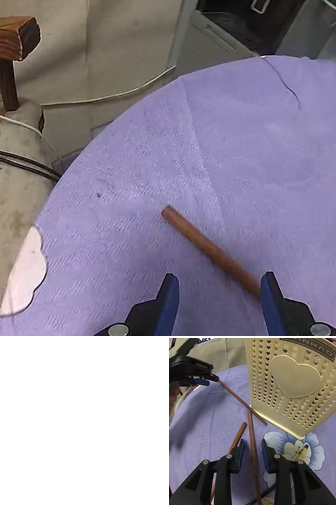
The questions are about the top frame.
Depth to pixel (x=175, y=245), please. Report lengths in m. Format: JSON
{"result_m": 0.145}
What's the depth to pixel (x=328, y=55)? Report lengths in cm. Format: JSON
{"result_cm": 70.6}
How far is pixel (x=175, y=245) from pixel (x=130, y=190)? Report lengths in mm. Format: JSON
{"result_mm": 43}
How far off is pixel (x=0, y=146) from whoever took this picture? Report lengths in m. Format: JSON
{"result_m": 0.295}
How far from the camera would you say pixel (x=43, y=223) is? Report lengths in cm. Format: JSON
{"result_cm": 14.4}
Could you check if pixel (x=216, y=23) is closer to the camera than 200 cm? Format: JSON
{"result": true}
